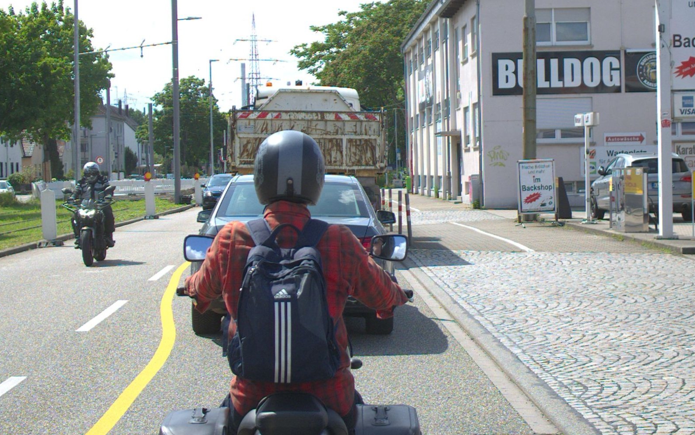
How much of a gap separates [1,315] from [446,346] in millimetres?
5309

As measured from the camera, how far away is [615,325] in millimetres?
14019

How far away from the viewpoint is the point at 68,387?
1061cm

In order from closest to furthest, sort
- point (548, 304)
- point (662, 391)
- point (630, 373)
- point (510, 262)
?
1. point (662, 391)
2. point (630, 373)
3. point (548, 304)
4. point (510, 262)

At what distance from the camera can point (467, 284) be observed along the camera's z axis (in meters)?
19.2

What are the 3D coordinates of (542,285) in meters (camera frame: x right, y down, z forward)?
(2.41, 0.83, 18.54)

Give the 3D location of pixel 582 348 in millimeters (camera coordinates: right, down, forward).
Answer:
(1941, 1074, 12448)

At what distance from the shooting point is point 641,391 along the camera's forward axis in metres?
10.2

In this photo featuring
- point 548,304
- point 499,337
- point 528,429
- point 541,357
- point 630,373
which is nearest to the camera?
point 528,429

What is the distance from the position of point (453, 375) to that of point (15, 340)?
437cm

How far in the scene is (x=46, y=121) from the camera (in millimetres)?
73333

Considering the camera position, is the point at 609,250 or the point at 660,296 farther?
the point at 609,250

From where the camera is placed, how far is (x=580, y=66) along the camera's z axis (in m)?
49.6

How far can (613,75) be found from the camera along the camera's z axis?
163 feet

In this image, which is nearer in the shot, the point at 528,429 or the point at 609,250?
the point at 528,429

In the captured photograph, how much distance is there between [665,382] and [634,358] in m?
1.43

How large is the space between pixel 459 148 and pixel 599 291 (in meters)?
46.2

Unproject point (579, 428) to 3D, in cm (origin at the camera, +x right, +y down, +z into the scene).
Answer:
(137, 123, 887)

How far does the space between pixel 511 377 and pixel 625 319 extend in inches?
136

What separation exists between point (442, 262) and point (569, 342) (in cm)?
1051

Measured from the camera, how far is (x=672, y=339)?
1270cm

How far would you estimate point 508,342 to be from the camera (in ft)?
42.4

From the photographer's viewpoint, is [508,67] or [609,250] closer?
[609,250]
